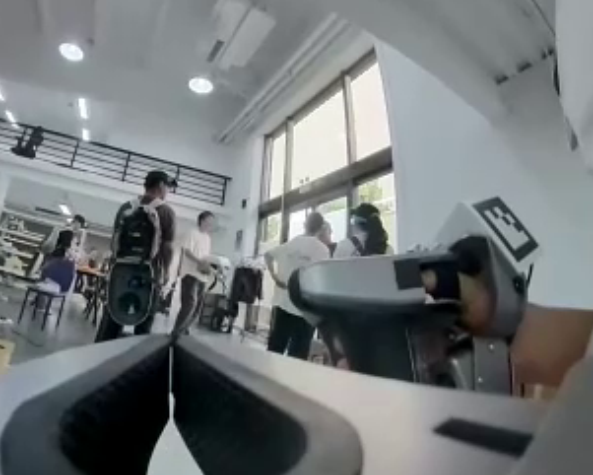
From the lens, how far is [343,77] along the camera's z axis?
4.617m

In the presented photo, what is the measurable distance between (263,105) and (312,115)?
1.026 metres

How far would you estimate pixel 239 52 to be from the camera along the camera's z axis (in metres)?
4.692

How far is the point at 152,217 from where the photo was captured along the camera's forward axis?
1751mm

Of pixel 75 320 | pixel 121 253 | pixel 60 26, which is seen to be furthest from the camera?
pixel 60 26

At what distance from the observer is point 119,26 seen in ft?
13.503

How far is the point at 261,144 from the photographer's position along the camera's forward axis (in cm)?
641.3

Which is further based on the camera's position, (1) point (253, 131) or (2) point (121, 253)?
(1) point (253, 131)

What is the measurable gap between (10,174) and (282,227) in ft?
17.646

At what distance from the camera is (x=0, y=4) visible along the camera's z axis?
106.74 inches

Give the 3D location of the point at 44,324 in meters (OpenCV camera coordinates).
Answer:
(-2.459, 1.022, 2.283)

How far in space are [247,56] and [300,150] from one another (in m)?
1.989

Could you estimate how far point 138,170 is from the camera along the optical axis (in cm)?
561.6

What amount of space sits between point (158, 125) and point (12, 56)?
3.876 metres

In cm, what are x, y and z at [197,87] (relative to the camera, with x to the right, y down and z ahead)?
(-176.6, -296.3, 518.7)

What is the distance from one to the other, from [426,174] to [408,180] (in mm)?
211

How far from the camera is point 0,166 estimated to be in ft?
11.798

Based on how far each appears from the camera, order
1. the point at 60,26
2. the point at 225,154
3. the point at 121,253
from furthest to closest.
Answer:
the point at 225,154 → the point at 60,26 → the point at 121,253

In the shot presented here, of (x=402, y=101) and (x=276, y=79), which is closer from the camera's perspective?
(x=402, y=101)

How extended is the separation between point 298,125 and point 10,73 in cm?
652.4

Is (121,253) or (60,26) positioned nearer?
(121,253)

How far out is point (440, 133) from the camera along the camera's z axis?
2.945 metres

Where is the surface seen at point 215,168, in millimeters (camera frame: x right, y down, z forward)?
(-1809, -1605, 6661)
